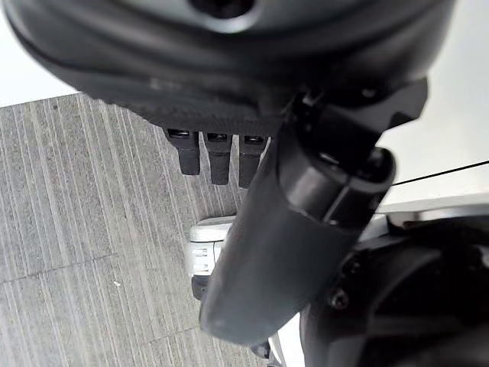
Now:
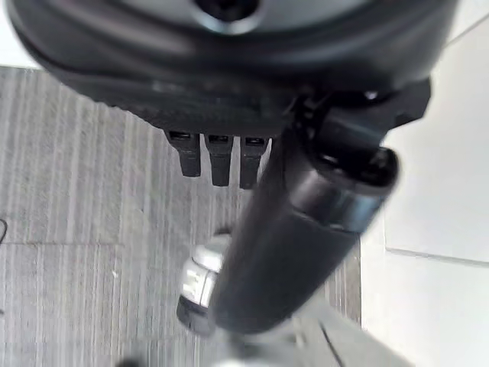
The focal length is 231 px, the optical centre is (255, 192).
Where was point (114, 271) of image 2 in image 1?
[115, 280]
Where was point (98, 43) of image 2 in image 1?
on the gripper
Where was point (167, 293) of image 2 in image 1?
[171, 289]
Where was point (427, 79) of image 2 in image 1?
on the gripper
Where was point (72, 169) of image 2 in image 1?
[49, 196]
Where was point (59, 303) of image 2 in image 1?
[73, 322]
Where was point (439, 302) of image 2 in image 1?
hidden
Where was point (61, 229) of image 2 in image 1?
[55, 255]
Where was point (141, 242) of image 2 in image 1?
[133, 247]
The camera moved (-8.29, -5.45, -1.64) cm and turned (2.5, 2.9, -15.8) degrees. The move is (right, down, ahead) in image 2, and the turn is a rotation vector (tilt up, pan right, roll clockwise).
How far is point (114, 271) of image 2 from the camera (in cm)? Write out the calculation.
In image 1: (115, 280)
Lens distortion: small
Without the rotation = (115, 280) rotated by (-2.5, -2.9, 15.8) degrees = (75, 249)
Shift in x = 75 - 114 = -39 px
Pixels from centre = 75 - 255 = -180 px
Depth = (focal length * move right - pixels from centre * move ahead) / shift = (231 * (-8.29) - (-180) * (-1.64)) / (-39) = (-1914.99 - 295.2) / (-39) = -2210.19 / (-39) = 56.7 cm
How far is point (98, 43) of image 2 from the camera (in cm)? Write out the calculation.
In image 1: it moves with the camera, so can't triangulate
Depth ≈ 4.6 cm
